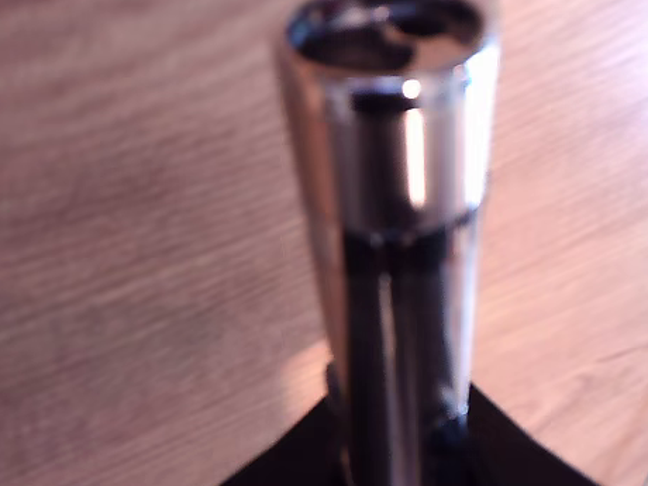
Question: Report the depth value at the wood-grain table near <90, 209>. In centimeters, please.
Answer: 12.1

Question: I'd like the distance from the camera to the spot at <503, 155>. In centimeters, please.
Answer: 16.1

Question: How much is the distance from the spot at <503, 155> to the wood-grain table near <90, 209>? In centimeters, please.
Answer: 9.8

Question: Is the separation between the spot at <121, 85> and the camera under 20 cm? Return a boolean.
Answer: true

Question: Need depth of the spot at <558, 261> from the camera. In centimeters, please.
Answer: 19.1

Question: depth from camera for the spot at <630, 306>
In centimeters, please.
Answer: 22.3

